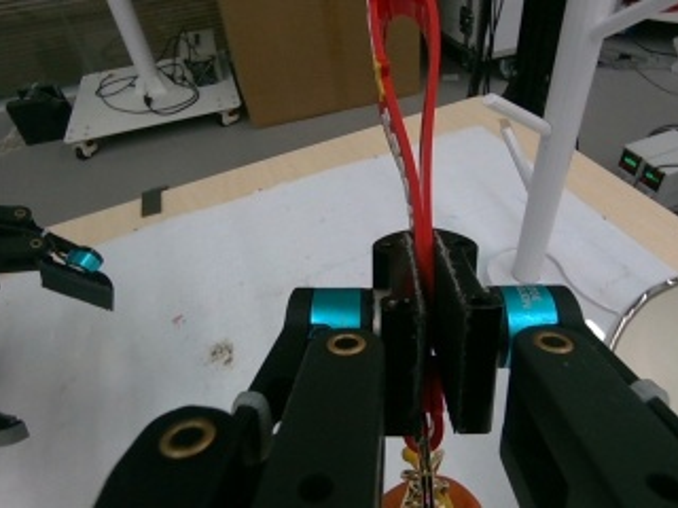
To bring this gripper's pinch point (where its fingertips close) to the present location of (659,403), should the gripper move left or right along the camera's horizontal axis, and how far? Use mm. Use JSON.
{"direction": "right", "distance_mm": 28}

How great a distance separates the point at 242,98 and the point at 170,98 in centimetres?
30.0

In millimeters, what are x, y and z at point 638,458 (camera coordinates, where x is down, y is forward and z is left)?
(22, 46, -32)

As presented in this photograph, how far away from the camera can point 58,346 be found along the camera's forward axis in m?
0.360

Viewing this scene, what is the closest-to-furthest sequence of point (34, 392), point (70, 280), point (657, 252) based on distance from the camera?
point (70, 280) < point (34, 392) < point (657, 252)

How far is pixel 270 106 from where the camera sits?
184.7cm

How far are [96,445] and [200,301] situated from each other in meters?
0.119

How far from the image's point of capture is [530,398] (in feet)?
0.207

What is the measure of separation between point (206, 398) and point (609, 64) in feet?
7.747

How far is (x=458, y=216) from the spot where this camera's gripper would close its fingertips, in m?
0.313

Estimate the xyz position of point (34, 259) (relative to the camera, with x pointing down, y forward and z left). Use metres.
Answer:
(0.003, 0.257, 0.162)

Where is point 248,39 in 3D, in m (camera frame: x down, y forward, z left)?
(-0.771, 1.670, 0.320)

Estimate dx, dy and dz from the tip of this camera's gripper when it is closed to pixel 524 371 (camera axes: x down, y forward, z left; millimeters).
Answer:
(11, -46, -10)

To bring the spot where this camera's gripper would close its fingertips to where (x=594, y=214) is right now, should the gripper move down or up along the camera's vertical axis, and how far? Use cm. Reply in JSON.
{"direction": "up", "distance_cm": 4.1}

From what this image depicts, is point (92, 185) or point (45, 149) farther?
point (45, 149)

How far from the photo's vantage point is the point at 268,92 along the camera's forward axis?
5.934 feet

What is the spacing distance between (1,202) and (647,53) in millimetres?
2755

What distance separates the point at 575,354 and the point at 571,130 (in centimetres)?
21.9

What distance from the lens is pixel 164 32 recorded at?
7.129 feet

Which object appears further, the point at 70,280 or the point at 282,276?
the point at 282,276

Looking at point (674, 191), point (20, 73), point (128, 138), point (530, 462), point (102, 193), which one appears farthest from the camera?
point (20, 73)

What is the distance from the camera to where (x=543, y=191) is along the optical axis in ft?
0.907

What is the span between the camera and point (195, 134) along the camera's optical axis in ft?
6.237

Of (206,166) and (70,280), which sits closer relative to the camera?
(70,280)

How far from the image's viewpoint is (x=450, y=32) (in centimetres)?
221.8

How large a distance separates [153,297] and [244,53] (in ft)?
5.032

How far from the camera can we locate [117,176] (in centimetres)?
172.6
